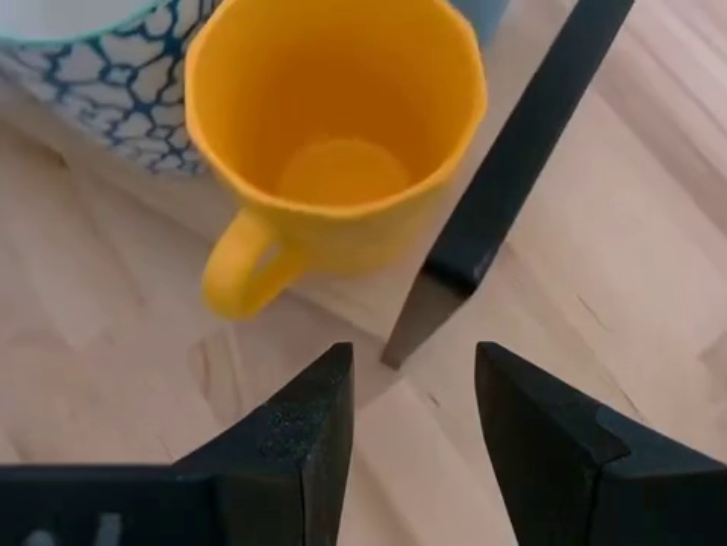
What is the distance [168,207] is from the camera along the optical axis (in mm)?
283

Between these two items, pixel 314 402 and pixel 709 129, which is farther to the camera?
pixel 709 129

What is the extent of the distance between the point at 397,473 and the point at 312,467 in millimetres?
199

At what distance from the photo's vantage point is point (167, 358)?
261mm

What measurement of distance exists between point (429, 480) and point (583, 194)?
0.603 feet

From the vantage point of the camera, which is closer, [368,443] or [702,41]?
[368,443]

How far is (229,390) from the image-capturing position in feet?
0.842

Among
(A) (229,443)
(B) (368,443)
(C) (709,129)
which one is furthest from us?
(C) (709,129)

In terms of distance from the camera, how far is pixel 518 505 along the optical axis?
0.267 feet

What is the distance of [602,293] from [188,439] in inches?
9.21

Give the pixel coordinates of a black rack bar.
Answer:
[514, 167]

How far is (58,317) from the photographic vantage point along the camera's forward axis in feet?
0.877

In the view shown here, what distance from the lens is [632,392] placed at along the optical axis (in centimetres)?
25.6

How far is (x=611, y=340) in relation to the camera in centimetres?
26.3

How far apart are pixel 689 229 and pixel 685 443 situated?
0.121m

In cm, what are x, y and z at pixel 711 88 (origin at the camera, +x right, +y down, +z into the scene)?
(22.4, -11.8, 30.7)

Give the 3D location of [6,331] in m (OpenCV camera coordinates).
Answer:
(-0.190, 0.031, 0.265)

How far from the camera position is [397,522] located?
0.239 meters
